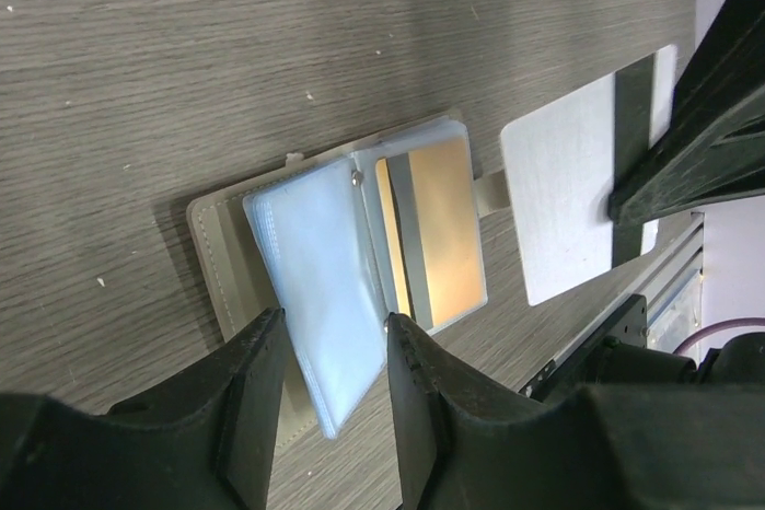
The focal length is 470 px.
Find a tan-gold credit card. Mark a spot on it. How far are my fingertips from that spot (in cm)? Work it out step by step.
Where the fingertips would meet: pixel (334, 321), depth ≈ 14.9 cm
Tan-gold credit card: pixel (425, 176), depth ≈ 21.1 cm
Forward = object depth - fingertip depth = 21.1 - 14.9 = 6.2 cm
Right of the fingertips ≈ 3.9 cm
Down from the fingertips ≈ -5.7 cm
Distance = sqrt(forward^2 + right^2 + down^2) = sqrt(6.2^2 + 3.9^2 + (-5.7)^2) = 9.3 cm
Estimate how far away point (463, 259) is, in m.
0.23
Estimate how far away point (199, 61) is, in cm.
15.9
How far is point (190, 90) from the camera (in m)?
0.16
